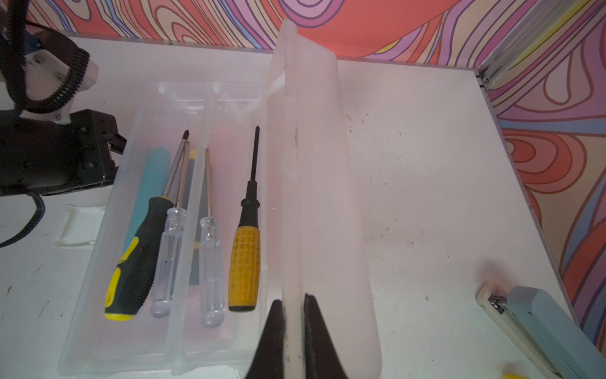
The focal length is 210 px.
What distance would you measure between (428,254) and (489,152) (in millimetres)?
246

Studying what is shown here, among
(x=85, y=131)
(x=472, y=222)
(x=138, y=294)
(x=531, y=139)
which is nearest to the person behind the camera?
(x=138, y=294)

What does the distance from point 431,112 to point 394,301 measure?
357 mm

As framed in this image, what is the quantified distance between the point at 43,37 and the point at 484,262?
1.941ft

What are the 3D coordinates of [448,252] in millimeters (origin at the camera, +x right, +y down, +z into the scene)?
(244, 92, 328)

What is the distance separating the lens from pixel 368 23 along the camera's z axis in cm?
45.1

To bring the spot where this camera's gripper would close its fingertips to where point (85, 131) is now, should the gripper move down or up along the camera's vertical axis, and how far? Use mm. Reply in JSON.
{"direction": "up", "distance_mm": 103}

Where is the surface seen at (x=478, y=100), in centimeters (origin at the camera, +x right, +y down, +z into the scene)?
(40.4, -17.9, 45.5)

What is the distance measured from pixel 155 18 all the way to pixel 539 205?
867mm

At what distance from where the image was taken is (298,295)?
8.1 cm

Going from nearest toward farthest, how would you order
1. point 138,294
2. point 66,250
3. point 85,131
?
point 138,294
point 85,131
point 66,250

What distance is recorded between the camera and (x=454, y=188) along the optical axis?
372 millimetres

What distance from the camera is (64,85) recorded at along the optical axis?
18.7 cm

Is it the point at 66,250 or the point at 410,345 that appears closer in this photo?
the point at 410,345

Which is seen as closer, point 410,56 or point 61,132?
point 61,132

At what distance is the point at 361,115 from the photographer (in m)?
0.425

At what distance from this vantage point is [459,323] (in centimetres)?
29.2

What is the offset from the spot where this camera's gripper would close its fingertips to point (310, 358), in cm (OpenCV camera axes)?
(0.7, -0.1, -2.9)

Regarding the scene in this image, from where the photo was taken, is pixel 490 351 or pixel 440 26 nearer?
pixel 490 351

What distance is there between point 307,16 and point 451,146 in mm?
382

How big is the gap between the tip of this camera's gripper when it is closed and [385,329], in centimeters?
26.2

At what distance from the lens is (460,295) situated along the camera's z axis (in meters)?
0.305

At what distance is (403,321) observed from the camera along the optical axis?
0.949 ft

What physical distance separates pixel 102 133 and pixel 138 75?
1.006 feet

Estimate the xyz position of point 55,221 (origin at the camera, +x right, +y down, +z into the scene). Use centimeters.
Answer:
(-34.9, 4.5, 31.4)

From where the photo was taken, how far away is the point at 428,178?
14.83 inches

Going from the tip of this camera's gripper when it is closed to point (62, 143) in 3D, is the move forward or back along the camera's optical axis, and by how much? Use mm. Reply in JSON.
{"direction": "forward", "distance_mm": 97}
